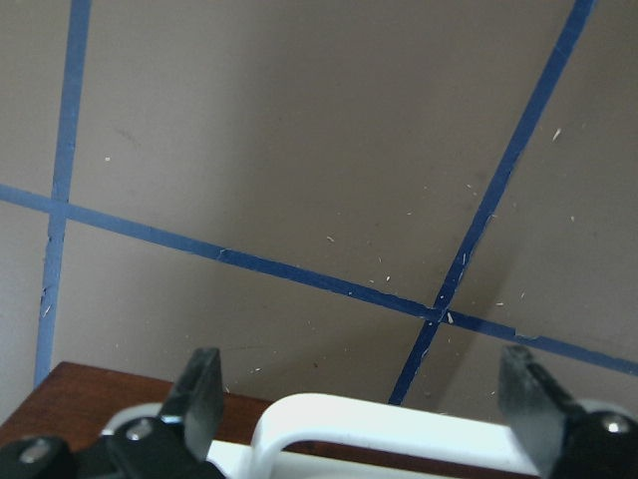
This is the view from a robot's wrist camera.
> Estimate the camera's range to the surface at (238, 269).
(a) 0.286 m
(b) 0.066 m
(c) 0.107 m
(d) 0.175 m
(a)
> Estimate the camera's range to the surface at (222, 257).
(a) 0.283 m
(b) 0.611 m
(c) 0.131 m
(d) 0.061 m
(a)
> Estimate the camera's range to the surface at (255, 50).
(a) 0.500 m
(b) 0.240 m
(b)
> Estimate the camera's range to the surface at (127, 24).
(a) 0.109 m
(b) 0.160 m
(c) 0.236 m
(d) 0.074 m
(c)
> Estimate the camera's range to the surface at (318, 148).
(a) 0.552 m
(b) 0.259 m
(b)
> Estimate the camera's range to the surface at (36, 335).
(a) 0.583 m
(b) 0.305 m
(c) 0.159 m
(d) 1.116 m
(b)
> How far into the scene is the surface at (145, 313), counting from the camera?
(a) 0.298 m
(b) 0.067 m
(c) 0.626 m
(d) 0.142 m
(a)
